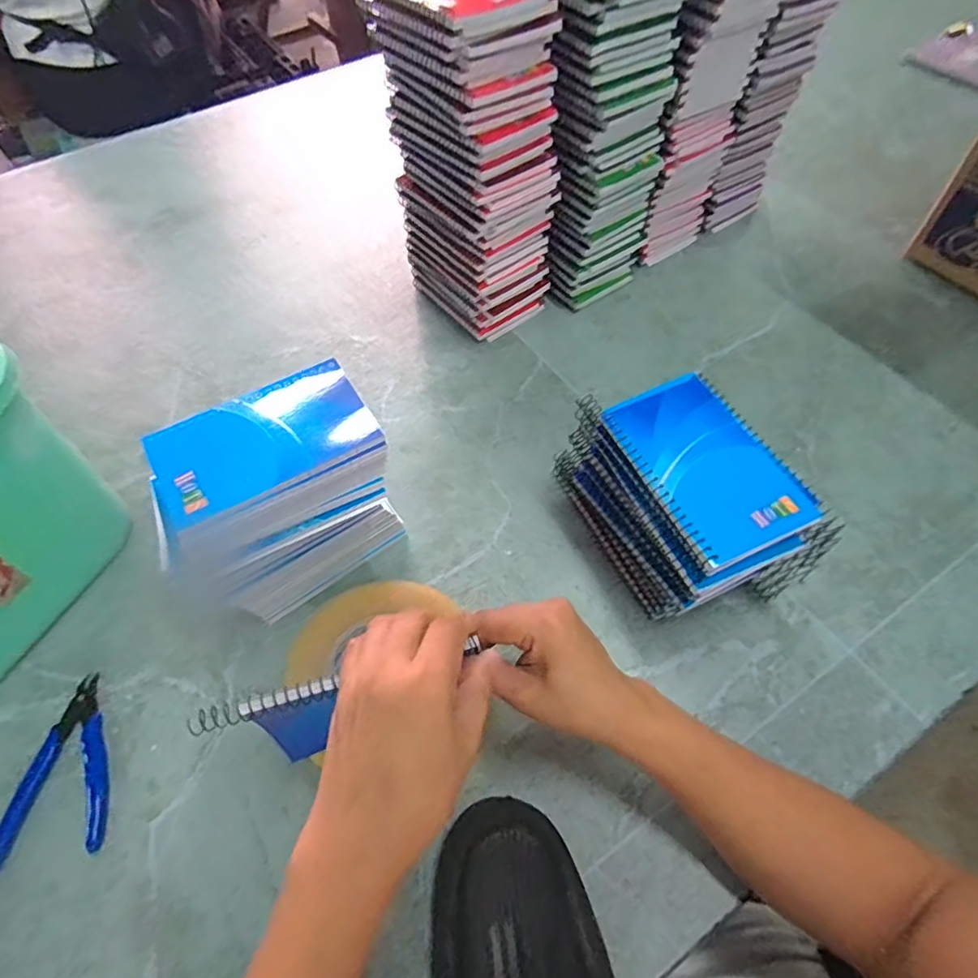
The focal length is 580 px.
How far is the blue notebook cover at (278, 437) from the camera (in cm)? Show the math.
Edge pixels: (153, 497), (365, 404)
Real size ≈ 14.5 cm
Apparent size = √((365 − 153)² + (497 − 404)²) = 232 px
Distance = focal length × real size / apparent size = 580 × 14.5 / 232 = 36.2 cm
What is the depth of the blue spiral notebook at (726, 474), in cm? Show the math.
Edge pixels: (656, 387), (769, 548)
Real size ≈ 13.1 cm
Apparent size = √((769 − 656)² + (548 − 387)²) = 197 px
Distance = focal length × real size / apparent size = 580 × 13.1 / 197 = 38.6 cm
